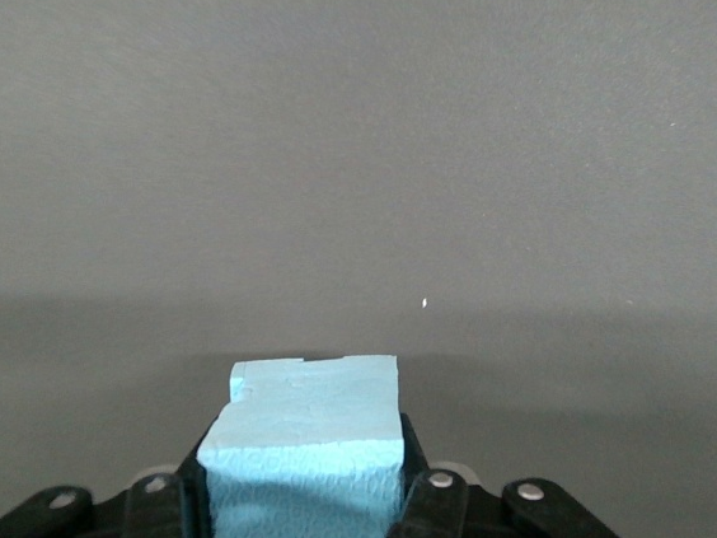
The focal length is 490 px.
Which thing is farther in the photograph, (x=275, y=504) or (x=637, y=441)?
(x=637, y=441)

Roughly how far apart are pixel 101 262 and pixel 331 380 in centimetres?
12.2

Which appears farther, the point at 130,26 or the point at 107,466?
the point at 107,466

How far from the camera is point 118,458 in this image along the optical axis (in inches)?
8.96

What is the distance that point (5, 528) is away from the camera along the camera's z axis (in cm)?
9.6

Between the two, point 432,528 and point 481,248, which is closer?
point 432,528

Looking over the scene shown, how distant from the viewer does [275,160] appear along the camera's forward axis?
208mm

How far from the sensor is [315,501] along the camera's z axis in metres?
0.124

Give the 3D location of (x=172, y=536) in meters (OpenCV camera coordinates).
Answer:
(-0.034, 0.049, 0.088)

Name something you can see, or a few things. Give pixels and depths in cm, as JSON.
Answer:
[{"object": "blue block", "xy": [305, 452], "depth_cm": 12.3}]

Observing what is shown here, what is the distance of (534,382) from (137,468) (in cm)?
18.7

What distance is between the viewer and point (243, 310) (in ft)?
0.710

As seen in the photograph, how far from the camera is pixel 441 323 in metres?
0.218

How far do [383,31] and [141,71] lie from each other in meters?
0.102

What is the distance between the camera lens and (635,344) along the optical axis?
22.1cm

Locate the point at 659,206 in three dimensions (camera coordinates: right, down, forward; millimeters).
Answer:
(129, -27, 214)

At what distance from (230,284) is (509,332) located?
125 mm

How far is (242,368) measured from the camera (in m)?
0.181
